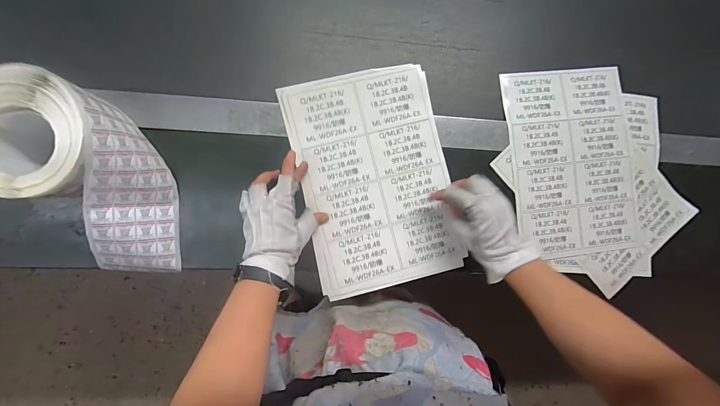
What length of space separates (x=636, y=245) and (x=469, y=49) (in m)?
0.420

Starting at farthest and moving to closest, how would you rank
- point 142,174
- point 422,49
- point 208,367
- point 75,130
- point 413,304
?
point 413,304
point 422,49
point 142,174
point 75,130
point 208,367

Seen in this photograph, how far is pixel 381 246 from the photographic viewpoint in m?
0.476

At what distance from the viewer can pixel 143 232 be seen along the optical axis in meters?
0.414

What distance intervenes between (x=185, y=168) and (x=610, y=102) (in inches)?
26.24

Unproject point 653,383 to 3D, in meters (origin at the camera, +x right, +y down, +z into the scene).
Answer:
(0.266, 0.164, 0.291)

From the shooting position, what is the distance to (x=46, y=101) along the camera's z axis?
329 mm

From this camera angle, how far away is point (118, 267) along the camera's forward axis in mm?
429

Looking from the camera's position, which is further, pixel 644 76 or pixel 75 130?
pixel 644 76

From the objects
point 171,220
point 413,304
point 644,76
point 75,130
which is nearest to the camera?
point 75,130

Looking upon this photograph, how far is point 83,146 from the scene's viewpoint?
339 millimetres

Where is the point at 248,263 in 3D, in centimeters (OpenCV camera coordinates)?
(-13.0, 7.0, 37.6)

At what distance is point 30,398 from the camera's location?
3.670 ft

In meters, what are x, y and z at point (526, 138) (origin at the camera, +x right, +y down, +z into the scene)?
(0.262, -0.102, 0.506)

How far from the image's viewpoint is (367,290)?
18.80 inches

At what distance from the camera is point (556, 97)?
516 mm

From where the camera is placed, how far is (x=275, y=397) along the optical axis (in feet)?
1.257

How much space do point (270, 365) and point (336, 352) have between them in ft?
0.461

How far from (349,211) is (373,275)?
0.328 ft

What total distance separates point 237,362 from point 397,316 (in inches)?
9.52

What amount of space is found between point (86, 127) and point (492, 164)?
0.519 metres

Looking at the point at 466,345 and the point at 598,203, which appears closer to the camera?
the point at 466,345

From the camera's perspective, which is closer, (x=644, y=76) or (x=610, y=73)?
(x=610, y=73)
